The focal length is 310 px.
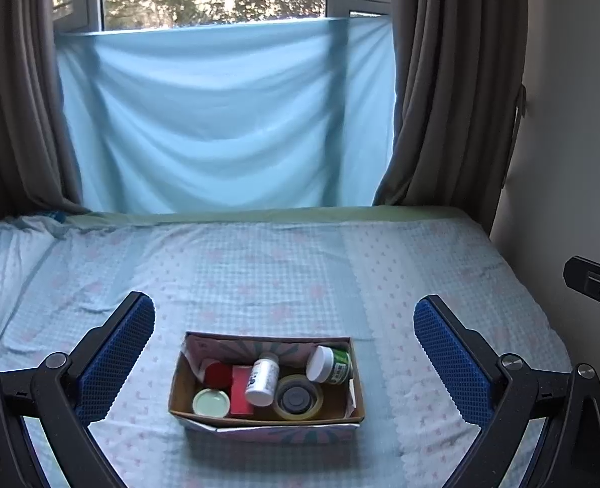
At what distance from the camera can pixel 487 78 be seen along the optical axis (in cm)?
78.0

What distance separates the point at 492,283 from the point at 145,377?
0.895 m

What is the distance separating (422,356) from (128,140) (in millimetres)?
1199

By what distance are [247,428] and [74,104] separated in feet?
4.043

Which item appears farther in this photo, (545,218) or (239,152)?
(239,152)

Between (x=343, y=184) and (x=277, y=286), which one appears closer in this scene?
(x=277, y=286)

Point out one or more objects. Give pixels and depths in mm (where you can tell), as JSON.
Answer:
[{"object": "blue cloth", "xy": [225, 116], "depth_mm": 1008}, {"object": "green-labelled jar", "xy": [331, 366], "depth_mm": 509}, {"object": "pale round lid", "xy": [211, 402], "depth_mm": 491}, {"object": "small cardboard box", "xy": [266, 421]}, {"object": "tape roll", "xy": [298, 398], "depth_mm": 504}, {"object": "white bottle", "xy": [263, 378], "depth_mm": 499}]

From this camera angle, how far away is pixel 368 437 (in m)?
0.482

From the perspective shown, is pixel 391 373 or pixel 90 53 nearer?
pixel 391 373

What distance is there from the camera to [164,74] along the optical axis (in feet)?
2.898

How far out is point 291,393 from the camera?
51.5cm

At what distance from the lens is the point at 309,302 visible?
2.398ft

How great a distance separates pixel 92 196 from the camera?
115.7cm

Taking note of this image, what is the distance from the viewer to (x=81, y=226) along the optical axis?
2.972ft

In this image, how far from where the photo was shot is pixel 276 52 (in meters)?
0.886

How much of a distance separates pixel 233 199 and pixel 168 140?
353 mm

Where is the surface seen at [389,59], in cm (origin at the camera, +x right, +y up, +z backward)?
(32.7, 63.9, -92.3)

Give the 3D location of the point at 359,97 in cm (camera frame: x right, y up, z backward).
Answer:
(21.8, 51.7, -100.6)
